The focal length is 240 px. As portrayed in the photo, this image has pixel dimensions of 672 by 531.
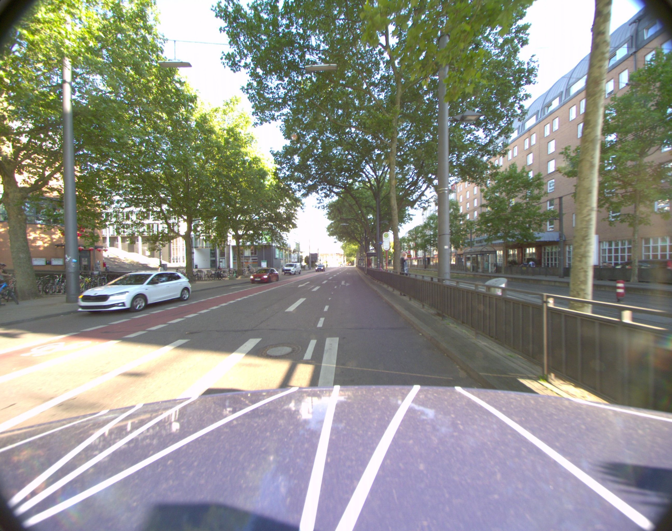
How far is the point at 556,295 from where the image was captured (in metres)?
11.5

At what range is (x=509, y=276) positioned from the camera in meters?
21.3

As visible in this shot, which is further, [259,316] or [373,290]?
[373,290]

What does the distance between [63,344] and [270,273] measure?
1717cm

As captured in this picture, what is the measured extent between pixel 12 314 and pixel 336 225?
3822 cm

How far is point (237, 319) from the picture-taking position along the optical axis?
25.0ft

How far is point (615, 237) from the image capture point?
2563 cm

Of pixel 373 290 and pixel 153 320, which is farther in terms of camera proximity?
pixel 373 290

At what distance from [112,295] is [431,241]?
48578 millimetres

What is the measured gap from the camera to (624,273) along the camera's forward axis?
559 inches

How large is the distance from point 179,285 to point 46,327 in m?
4.09

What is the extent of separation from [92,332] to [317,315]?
20.6 feet

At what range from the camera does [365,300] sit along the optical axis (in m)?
10.5

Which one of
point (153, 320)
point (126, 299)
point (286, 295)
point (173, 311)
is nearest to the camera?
point (153, 320)

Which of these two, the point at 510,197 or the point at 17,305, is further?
the point at 510,197

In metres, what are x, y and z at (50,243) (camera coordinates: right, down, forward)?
(-34.67, -3.02, 28.49)

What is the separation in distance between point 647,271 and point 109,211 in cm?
3819

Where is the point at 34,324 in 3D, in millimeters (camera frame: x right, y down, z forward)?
(-9612, 1786, 7481)

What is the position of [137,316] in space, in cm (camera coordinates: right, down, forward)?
(-713, 173, 843)

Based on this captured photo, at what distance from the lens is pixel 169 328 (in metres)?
6.68

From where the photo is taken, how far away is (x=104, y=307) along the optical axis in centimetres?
784

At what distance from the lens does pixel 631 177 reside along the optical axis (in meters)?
13.7

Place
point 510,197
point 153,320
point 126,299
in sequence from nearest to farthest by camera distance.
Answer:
point 153,320
point 126,299
point 510,197
